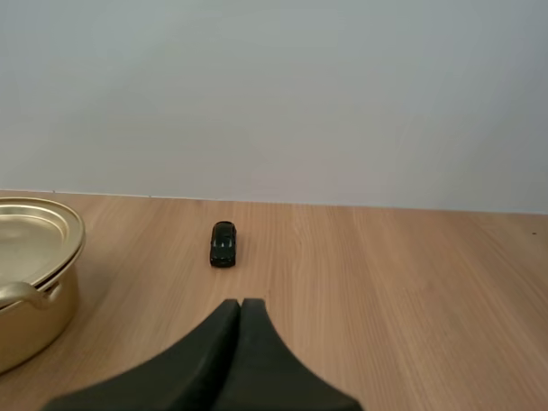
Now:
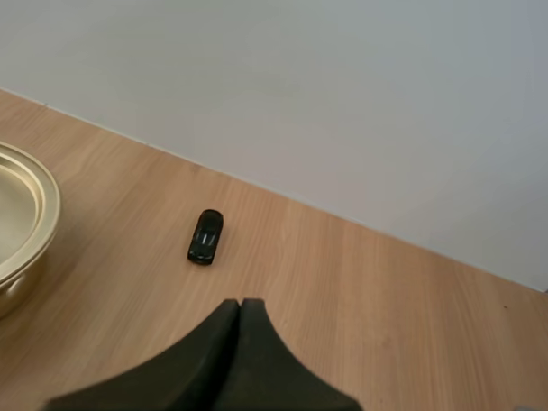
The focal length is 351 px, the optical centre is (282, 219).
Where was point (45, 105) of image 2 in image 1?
[54, 191]
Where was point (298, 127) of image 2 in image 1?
[277, 130]
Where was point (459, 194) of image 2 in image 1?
[439, 141]
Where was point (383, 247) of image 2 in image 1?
[393, 217]
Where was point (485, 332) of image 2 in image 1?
[523, 256]
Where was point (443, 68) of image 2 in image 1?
[376, 33]
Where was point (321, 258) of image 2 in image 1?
[338, 237]
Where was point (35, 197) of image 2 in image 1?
[59, 228]
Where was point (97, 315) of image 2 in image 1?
[137, 326]
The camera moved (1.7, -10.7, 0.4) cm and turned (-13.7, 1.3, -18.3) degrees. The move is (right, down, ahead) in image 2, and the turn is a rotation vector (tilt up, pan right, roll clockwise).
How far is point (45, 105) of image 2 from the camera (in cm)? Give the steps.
In image 1: (54, 191)
Lens distortion: small
Corrected for the turn = (54, 191) rotated by (13.7, -1.3, 18.3) degrees = (61, 23)
Parallax in y = 23 - 105 = -82 px
Pixels from centre = 23 - 219 = -196 px
Depth = (focal length * move down - pixels from centre * move ahead) / parallax = (351 * (-10.7) - (-196) * 0.4) / (-82) = (-3755.7 - (-78.4)) / (-82) = -3677.3 / (-82) = 44.8 cm
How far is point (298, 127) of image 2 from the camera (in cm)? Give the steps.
In image 1: (277, 130)
Lens distortion: small
Corrected for the turn = (277, 130) rotated by (13.7, -1.3, 18.3) degrees = (313, 37)
Parallax in y = 37 - 127 = -90 px
Pixels from centre = 37 - 219 = -182 px
Depth = (focal length * move down - pixels from centre * move ahead) / parallax = (351 * (-10.7) - (-182) * 0.4) / (-90) = (-3755.7 - (-72.8)) / (-90) = -3682.9 / (-90) = 40.9 cm
